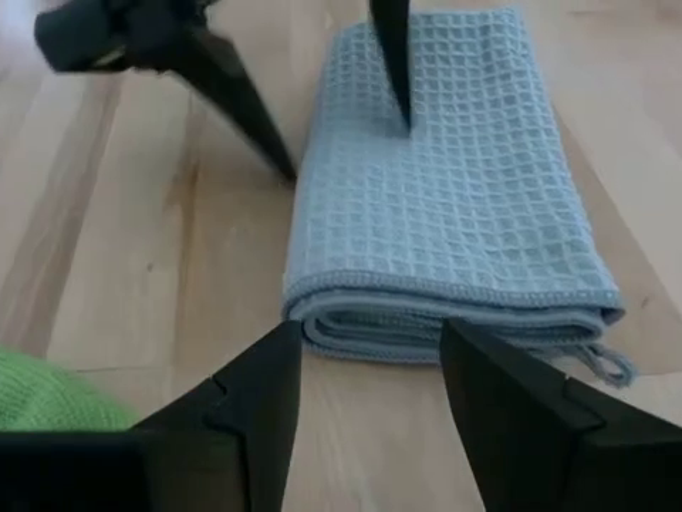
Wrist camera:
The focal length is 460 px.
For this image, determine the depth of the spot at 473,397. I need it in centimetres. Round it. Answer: About 9 cm.
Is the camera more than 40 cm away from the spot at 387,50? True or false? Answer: False.
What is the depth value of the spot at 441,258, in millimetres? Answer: About 156 mm.
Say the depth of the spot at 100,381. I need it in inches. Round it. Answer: About 6 in.
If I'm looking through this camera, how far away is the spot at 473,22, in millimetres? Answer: About 242 mm.
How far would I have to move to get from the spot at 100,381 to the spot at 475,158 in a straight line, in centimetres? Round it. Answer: About 17 cm.
